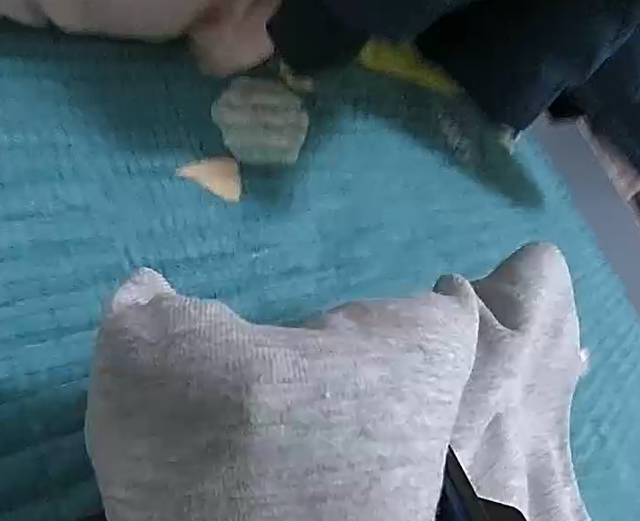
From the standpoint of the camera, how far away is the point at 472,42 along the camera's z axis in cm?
21.1

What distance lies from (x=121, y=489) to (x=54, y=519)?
10.3cm

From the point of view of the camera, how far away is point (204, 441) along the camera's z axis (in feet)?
0.28

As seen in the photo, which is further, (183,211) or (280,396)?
(183,211)

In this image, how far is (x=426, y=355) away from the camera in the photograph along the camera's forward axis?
0.11m

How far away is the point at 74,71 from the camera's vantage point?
26.4 cm

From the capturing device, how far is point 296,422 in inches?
3.41

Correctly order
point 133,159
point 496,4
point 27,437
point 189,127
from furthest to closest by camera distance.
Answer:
point 189,127
point 133,159
point 496,4
point 27,437

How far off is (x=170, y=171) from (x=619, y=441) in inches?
19.25

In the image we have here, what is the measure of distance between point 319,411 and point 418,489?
24 millimetres

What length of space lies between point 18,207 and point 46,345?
0.06m

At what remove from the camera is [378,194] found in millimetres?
403

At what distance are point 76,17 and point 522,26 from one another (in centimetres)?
17.8

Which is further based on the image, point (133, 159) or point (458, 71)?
point (133, 159)

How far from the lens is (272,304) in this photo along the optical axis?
27.8 cm

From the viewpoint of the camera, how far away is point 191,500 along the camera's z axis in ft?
0.26

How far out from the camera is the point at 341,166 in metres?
0.39

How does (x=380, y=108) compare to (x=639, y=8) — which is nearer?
(x=639, y=8)

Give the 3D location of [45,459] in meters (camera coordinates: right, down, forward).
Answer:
(-0.094, 0.067, 0.166)

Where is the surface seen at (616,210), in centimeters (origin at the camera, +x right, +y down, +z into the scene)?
(42.9, -8.3, 72.6)

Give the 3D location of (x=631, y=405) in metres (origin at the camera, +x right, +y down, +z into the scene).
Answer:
(0.358, 0.155, 0.548)

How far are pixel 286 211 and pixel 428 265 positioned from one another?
13.0 cm

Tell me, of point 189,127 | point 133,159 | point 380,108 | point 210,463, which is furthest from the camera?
point 380,108
